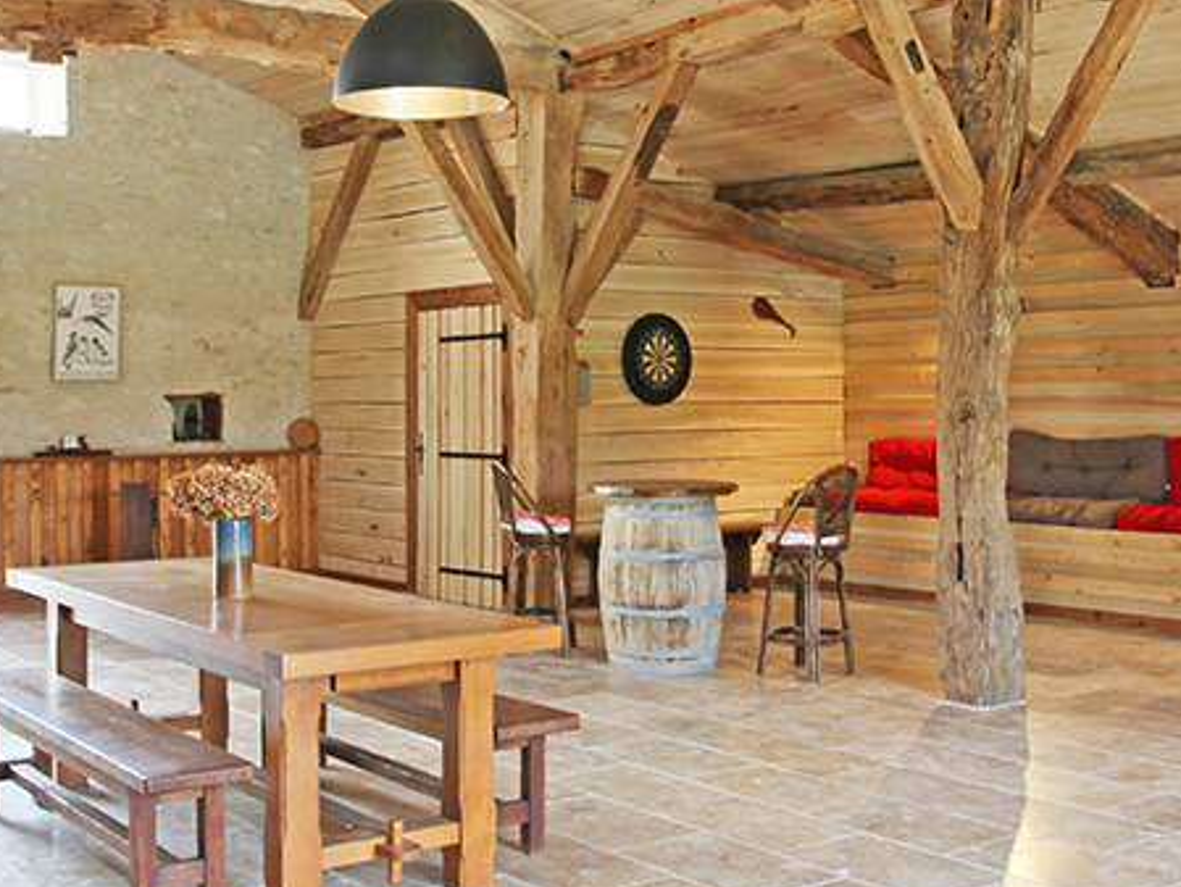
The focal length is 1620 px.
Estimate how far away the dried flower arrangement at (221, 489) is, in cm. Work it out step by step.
Edge pixels: (162, 492), (279, 492)
Physical span ≈ 33.2 cm
Span in pixels = 279 - 162 = 117 px
Distance from the camera = focal length × physical span / span in pixels = 1620 × 33.2 / 117 = 459.7 cm
